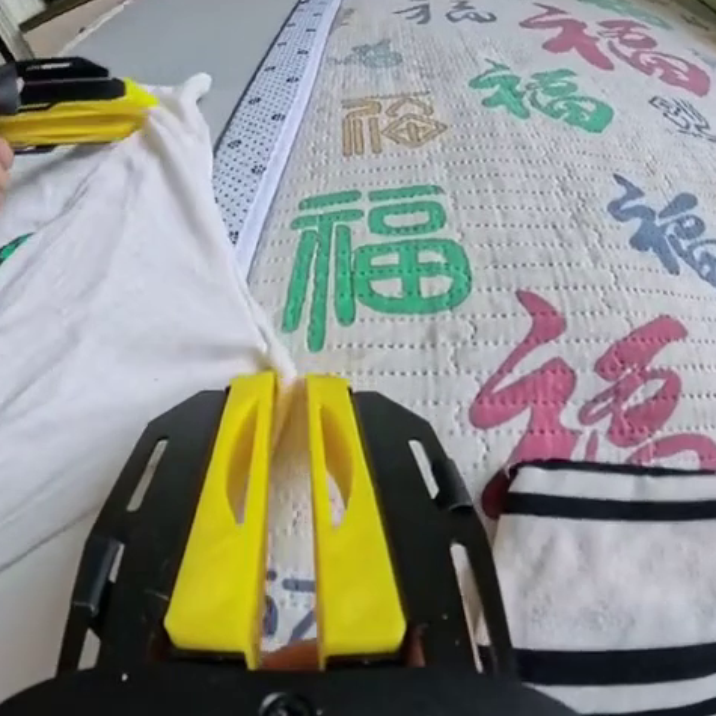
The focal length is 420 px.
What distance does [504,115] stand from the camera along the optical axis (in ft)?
0.929

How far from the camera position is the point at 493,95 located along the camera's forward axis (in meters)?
0.300

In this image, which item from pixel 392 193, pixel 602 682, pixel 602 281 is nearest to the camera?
pixel 602 682

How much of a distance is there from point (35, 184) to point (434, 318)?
0.367m

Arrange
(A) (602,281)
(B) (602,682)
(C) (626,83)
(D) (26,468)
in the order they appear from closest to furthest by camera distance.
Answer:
(B) (602,682) → (D) (26,468) → (A) (602,281) → (C) (626,83)

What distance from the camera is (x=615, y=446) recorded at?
0.164m

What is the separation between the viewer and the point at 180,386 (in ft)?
0.609

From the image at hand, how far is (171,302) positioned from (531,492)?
7.56 inches

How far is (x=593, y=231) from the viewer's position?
0.726ft

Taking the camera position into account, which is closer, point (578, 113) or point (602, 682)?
point (602, 682)

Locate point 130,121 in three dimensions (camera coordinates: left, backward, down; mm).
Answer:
(179, -287, -199)

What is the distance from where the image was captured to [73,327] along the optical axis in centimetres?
20.3

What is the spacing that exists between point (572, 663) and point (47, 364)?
283mm

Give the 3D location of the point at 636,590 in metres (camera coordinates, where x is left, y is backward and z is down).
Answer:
(-0.108, -0.127, 0.083)

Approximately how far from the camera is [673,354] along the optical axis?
0.587 ft

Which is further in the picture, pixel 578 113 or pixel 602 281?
pixel 578 113

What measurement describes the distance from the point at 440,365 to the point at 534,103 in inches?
9.77

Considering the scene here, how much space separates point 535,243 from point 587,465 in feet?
0.409

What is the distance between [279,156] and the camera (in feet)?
0.927

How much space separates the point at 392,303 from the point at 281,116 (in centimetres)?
20.2

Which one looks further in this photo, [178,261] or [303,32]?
[303,32]

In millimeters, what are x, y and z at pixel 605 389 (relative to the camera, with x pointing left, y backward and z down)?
(-113, -177, 13)

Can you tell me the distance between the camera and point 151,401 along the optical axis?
0.182m
